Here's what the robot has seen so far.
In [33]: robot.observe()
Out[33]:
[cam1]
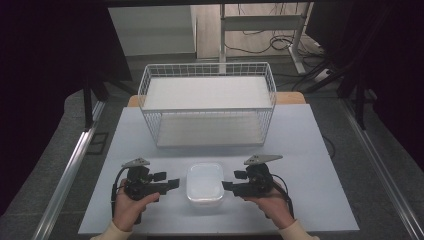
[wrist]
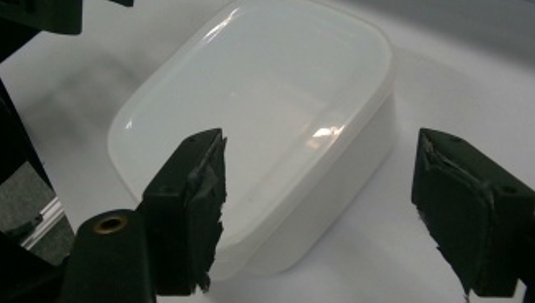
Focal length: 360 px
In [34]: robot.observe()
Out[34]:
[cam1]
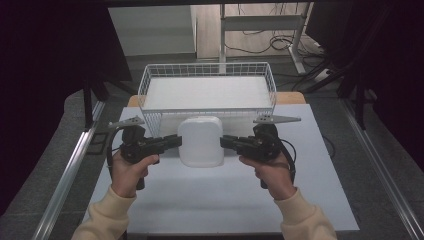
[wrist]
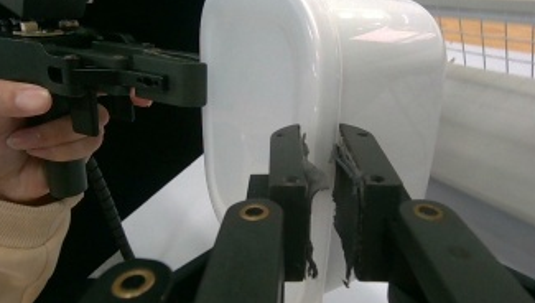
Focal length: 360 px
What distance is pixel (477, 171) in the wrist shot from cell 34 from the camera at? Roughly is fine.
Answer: 319 millimeters
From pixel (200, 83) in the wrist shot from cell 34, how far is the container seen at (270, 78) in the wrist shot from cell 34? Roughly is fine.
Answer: 61 millimeters
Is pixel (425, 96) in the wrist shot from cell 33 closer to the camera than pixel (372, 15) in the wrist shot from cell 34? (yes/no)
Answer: no
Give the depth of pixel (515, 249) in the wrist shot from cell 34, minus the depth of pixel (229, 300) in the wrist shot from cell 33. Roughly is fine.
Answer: 86 millimeters
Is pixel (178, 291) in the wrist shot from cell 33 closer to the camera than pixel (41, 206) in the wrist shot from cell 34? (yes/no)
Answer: yes
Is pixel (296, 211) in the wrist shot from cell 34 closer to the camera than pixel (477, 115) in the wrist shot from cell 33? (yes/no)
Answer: yes
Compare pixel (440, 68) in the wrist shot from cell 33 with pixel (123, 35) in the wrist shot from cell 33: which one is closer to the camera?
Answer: pixel (440, 68) in the wrist shot from cell 33
